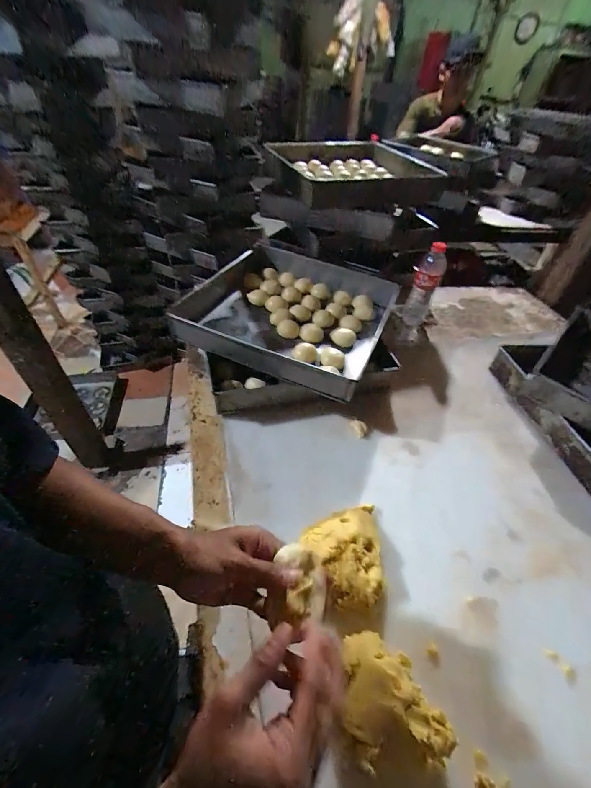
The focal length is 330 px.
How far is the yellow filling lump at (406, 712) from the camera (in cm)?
38.8
